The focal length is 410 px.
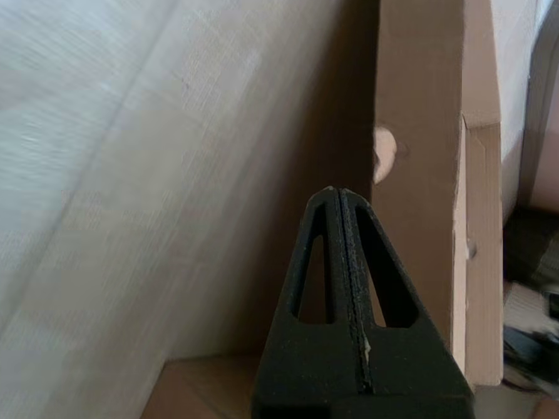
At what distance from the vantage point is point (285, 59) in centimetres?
22.4

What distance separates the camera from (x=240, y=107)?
0.211 meters

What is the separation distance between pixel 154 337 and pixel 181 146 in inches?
4.08

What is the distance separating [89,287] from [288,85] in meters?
0.146

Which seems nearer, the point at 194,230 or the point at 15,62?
the point at 15,62

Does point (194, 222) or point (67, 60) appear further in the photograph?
point (194, 222)

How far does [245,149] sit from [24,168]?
0.356 ft

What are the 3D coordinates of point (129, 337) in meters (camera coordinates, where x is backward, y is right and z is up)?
(-0.204, -0.074, -0.064)

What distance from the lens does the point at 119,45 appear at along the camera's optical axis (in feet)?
0.500

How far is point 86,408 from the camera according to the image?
0.197 meters

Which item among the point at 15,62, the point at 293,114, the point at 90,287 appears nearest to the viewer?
the point at 15,62

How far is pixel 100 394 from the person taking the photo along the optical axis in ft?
0.663

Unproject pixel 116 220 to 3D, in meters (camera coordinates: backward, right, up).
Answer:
(-0.177, -0.069, -0.005)

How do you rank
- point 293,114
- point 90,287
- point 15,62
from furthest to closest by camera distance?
point 293,114 > point 90,287 > point 15,62

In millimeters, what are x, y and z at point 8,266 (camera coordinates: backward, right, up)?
(-147, -95, -20)

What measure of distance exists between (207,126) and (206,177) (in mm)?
26

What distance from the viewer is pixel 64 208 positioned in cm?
15.6

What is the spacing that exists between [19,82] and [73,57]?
0.019m

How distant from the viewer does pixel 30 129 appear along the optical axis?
0.138 meters

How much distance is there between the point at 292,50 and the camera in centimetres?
22.5

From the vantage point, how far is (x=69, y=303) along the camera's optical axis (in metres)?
0.172

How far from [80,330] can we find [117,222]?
5.1 centimetres

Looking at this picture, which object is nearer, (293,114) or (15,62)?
(15,62)
